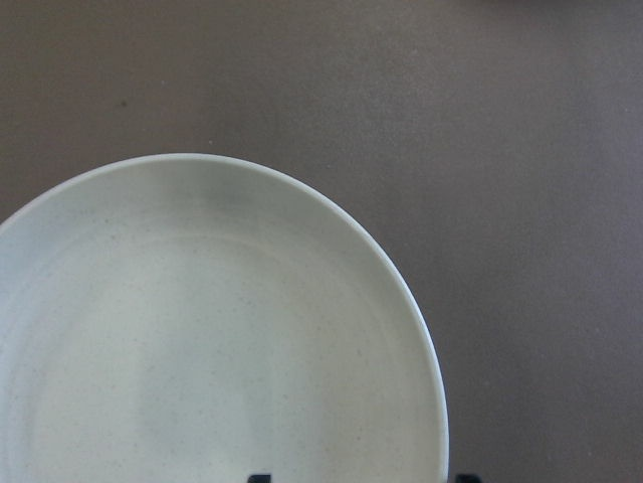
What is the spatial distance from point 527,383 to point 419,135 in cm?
11.1

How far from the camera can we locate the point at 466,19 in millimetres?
215

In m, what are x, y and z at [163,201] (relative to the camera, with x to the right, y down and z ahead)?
(-0.065, -0.016, 0.189)

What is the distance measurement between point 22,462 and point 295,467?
0.105 m

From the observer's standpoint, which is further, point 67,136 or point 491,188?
point 67,136

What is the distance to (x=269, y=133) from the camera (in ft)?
0.693

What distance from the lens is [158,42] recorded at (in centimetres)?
22.7

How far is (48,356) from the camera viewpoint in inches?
7.38

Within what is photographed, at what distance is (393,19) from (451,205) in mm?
94

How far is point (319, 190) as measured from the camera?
203 millimetres

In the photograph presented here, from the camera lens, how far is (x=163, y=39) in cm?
22.7

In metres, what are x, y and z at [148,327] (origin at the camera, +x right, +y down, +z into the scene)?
(-0.072, 0.036, 0.193)

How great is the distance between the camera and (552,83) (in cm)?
20.4

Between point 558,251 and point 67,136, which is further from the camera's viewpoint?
point 67,136

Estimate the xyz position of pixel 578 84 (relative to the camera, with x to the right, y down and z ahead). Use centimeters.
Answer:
(11.2, -6.8, 20.3)

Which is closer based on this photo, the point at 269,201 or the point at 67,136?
the point at 269,201

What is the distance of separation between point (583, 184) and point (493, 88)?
5.7cm

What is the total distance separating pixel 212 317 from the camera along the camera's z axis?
19.2cm

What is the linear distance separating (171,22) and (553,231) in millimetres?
202

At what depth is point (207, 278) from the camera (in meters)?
0.195

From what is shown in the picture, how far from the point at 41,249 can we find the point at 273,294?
0.306 feet
